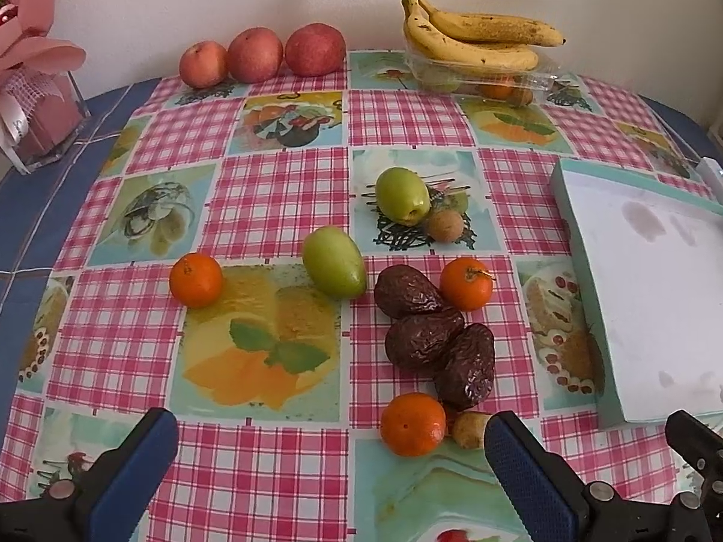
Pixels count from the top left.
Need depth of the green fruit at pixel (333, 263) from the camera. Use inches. About 9.0 in from the camera.
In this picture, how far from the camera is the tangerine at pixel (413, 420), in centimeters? 18.4 cm, roughly.
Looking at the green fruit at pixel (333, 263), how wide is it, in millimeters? Best guess: 35 mm.
